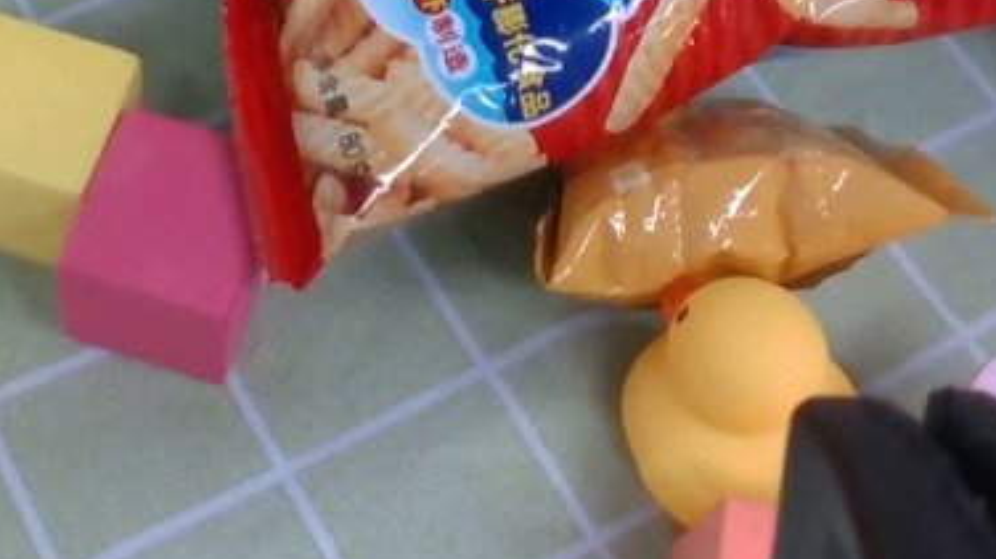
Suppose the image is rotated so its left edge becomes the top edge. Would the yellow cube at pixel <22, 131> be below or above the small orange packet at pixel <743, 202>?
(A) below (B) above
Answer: (B) above
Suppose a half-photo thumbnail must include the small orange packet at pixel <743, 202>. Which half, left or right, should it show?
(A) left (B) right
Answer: (B) right
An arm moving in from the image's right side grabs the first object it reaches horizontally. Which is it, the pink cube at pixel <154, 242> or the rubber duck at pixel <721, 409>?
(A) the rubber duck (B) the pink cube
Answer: (A) the rubber duck
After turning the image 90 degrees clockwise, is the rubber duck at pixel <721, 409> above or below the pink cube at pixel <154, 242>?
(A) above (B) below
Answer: (B) below
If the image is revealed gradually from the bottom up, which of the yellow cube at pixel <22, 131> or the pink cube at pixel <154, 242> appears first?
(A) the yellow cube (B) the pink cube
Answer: (B) the pink cube
